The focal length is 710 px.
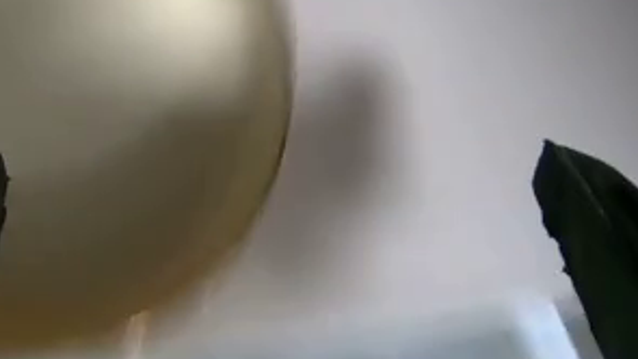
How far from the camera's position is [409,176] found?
0.214m

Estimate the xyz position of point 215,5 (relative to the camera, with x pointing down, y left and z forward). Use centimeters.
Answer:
(-5.1, 3.1, 20.4)

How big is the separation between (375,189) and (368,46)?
4.2cm

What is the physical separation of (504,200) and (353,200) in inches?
1.72

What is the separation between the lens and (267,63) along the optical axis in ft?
0.681

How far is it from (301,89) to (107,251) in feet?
0.248

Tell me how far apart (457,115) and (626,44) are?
5.2cm

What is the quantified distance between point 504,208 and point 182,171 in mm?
95

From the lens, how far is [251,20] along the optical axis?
0.206m

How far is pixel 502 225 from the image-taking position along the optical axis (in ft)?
0.707

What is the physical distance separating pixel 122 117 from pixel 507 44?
0.115 meters

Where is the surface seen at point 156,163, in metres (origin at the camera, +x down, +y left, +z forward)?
(-0.005, 0.049, 0.207)

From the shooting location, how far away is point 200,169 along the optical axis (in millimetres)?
208

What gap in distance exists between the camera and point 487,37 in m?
0.214

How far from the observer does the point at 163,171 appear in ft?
0.680

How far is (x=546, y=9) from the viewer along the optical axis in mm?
215

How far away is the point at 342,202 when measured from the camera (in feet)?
0.701

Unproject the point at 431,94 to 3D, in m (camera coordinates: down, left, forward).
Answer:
(-0.025, -0.032, 0.214)
